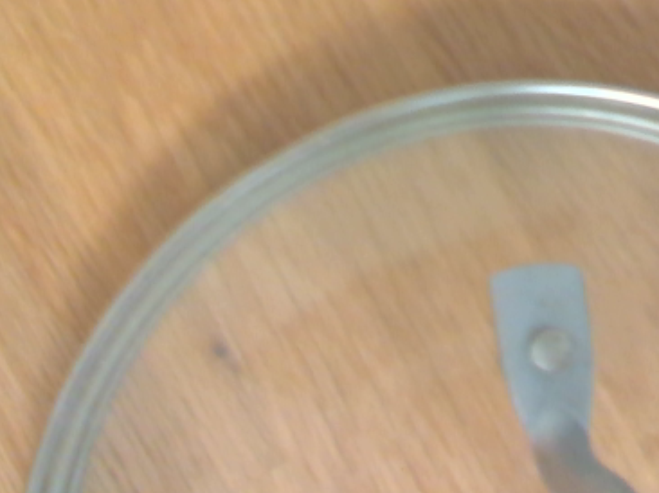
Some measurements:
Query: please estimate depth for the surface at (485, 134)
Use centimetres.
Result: 18.1
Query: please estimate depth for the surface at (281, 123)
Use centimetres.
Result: 18.2
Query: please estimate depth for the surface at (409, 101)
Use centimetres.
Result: 17.5
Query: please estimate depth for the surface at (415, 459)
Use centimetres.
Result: 18.4
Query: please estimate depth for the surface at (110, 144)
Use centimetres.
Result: 18.2
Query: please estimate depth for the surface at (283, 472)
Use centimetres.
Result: 18.3
